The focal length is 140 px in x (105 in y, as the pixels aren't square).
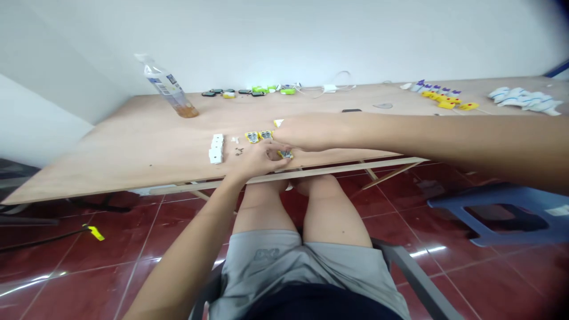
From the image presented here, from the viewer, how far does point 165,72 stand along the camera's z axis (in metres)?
0.365

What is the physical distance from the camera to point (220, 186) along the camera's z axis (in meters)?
0.264

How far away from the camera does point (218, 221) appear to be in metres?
0.253

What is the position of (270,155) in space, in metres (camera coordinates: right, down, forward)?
(-0.050, -0.008, 0.352)

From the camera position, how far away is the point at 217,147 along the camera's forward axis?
0.373 metres

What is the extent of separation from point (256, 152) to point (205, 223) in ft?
0.626

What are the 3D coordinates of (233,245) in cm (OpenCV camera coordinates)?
(-15.9, 32.1, 38.5)

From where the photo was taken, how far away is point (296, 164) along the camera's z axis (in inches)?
14.15

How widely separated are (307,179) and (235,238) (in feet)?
1.304

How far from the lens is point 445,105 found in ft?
1.884

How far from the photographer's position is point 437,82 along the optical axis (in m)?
0.669

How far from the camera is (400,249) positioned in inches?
14.04

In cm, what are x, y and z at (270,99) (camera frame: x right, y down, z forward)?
(-8.8, -33.4, 60.1)

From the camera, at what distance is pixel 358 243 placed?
0.376m
